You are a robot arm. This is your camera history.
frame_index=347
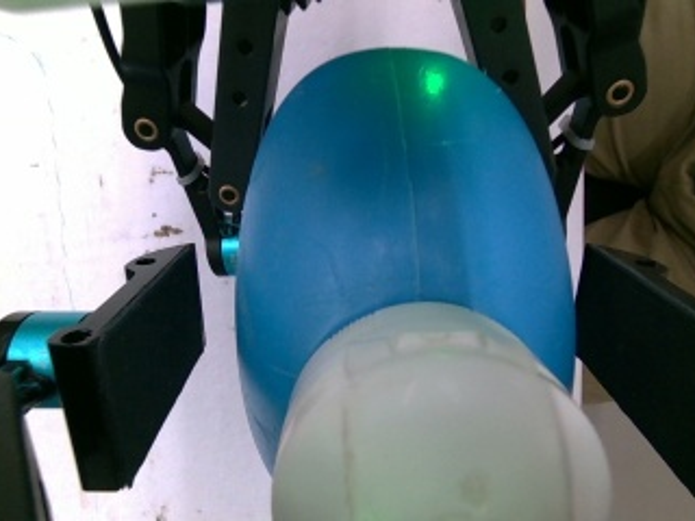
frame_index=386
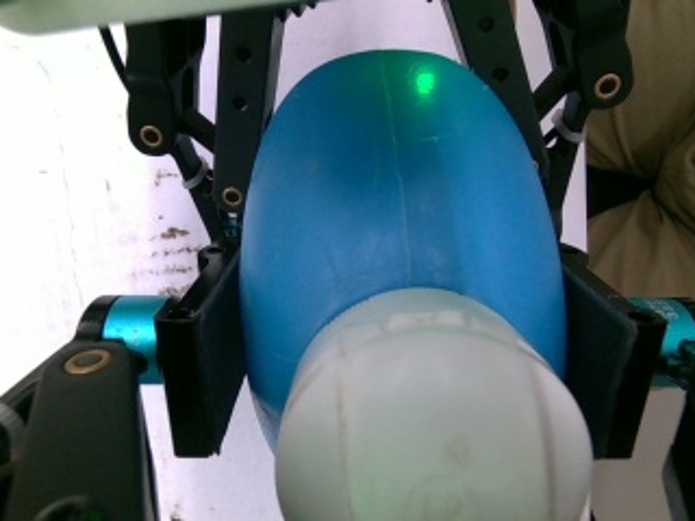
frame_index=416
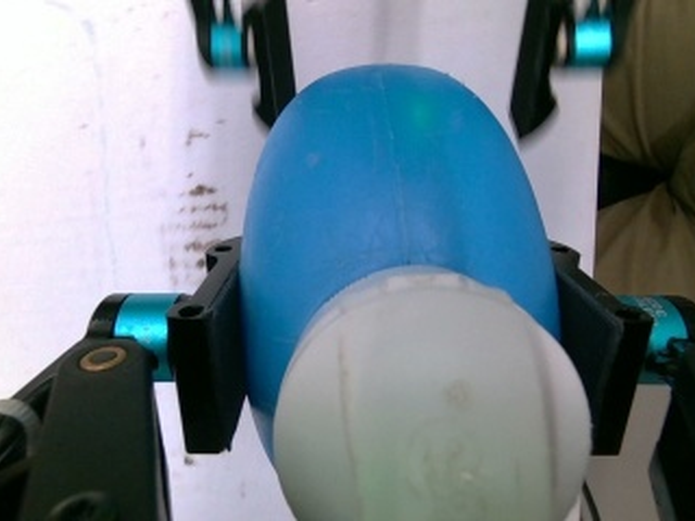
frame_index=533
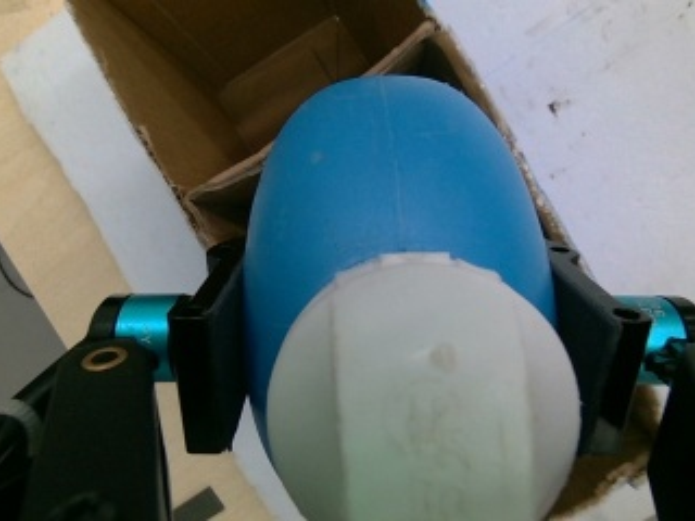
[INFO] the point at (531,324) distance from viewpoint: 6.1 centimetres
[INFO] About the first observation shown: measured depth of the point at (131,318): 7.5 centimetres
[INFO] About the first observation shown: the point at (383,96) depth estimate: 8.2 centimetres
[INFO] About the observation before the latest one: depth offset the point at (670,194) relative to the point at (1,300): 14.1 centimetres
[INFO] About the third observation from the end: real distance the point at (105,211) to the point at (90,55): 8.9 centimetres
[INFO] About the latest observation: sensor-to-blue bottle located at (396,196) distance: 7.7 centimetres
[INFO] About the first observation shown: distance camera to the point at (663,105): 39.3 centimetres
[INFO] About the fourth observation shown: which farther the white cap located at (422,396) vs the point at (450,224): the point at (450,224)
